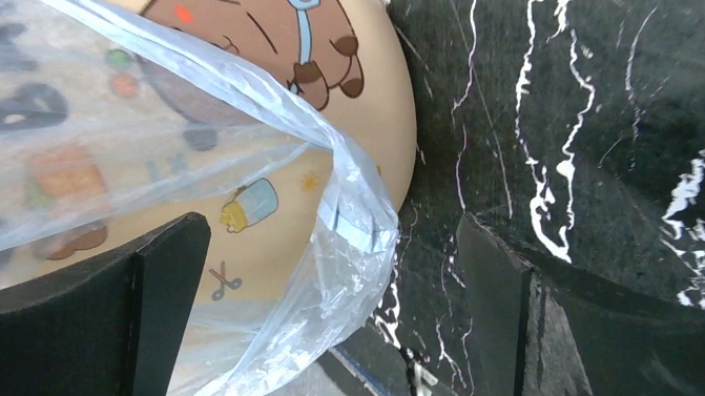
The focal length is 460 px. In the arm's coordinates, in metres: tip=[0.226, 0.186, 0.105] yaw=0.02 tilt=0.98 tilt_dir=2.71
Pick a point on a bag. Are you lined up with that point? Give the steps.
Bag: pixel (26, 171)
Spot straight below the gripper: (362, 208)
Offset right in the image ~ -0.041 m
Offset up in the image ~ 0.026 m
Image right, in the arm's axes = (cos(yaw), sin(yaw)) = (cos(0.02), sin(0.02)) = (1.000, 0.020)
Image up, in the arm's axes = (-sin(yaw), cos(yaw)) = (-0.020, 1.000)
Move = offset right * image right + offset up * image up = -0.041 * (1.000, 0.020) + 0.026 * (-0.020, 1.000) = (-0.042, 0.025) m
New position = tip + move = (0.226, 0.186) + (-0.042, 0.025) = (0.184, 0.211) m
Distance to move = sqrt((-0.042)**2 + 0.025**2) = 0.049 m
Lined up (within 0.02 m)? 0.049 >= 0.02, so no
